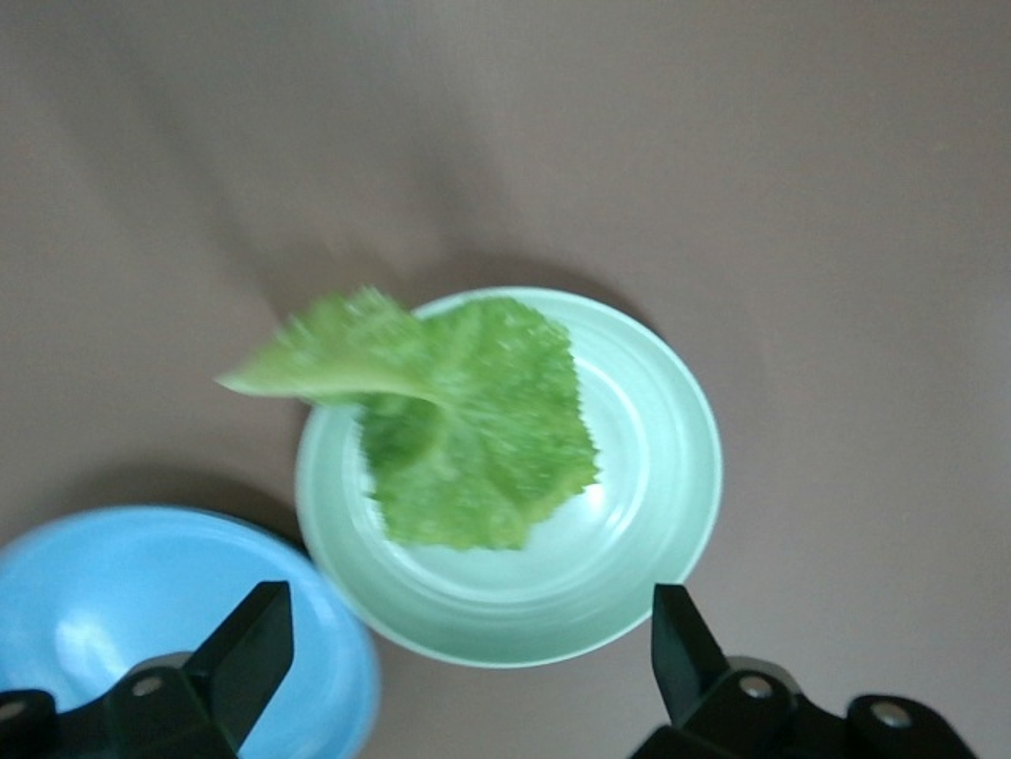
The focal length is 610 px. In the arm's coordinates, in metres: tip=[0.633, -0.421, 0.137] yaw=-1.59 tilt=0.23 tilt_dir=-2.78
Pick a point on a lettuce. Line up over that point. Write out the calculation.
Lettuce: pixel (476, 438)
Where the gripper would land: (463, 442)
Offset right in the picture ≈ 0.006 m
Offset up in the picture ≈ 0.001 m
Picture right, in the arm's axes = (cos(yaw), sin(yaw)) = (cos(-1.59), sin(-1.59)) = (-0.019, -1.000)
Picture up, in the arm's axes = (-sin(yaw), cos(yaw)) = (1.000, -0.019)
Move = offset right * picture right + offset up * picture up = 0.006 * (-0.019, -1.000) + 0.001 * (1.000, -0.019) = (0.001, -0.006) m
New position = tip + move = (0.633, -0.421) + (0.001, -0.006) = (0.634, -0.427) m
Length of the move = sqrt(0.001^2 + (-0.006)^2) = 0.006 m
Lined up already (within 0.02 m)? 0.006 < 0.02, so yes
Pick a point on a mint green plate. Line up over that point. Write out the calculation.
Mint green plate: pixel (545, 601)
Where the gripper would land: (463, 442)
Offset right in the picture ≈ 0.039 m
Offset up in the picture ≈ -0.097 m
Picture right, in the arm's axes = (cos(yaw), sin(yaw)) = (cos(-1.59), sin(-1.59)) = (-0.019, -1.000)
Picture up, in the arm's axes = (-sin(yaw), cos(yaw)) = (1.000, -0.019)
Move = offset right * picture right + offset up * picture up = 0.039 * (-0.019, -1.000) + (-0.097) * (1.000, -0.019) = (-0.098, -0.037) m
New position = tip + move = (0.633, -0.421) + (-0.098, -0.037) = (0.535, -0.458) m
Length of the move = sqrt((-0.098)^2 + (-0.037)^2) = 0.105 m
Lined up already (within 0.02 m)? 0.105 >= 0.02, so no
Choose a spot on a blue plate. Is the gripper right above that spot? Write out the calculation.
Blue plate: pixel (111, 589)
Where the gripper would land: (463, 442)
Offset right in the picture ≈ -0.183 m
Offset up in the picture ≈ -0.078 m
Picture right, in the arm's axes = (cos(yaw), sin(yaw)) = (cos(-1.59), sin(-1.59)) = (-0.019, -1.000)
Picture up, in the arm's axes = (-sin(yaw), cos(yaw)) = (1.000, -0.019)
Move = offset right * picture right + offset up * picture up = -0.183 * (-0.019, -1.000) + (-0.078) * (1.000, -0.019) = (-0.075, 0.184) m
New position = tip + move = (0.633, -0.421) + (-0.075, 0.184) = (0.558, -0.237) m
Length of the move = sqrt((-0.075)^2 + 0.184^2) = 0.199 m
Lined up (within 0.02 m)? 0.199 >= 0.02, so no
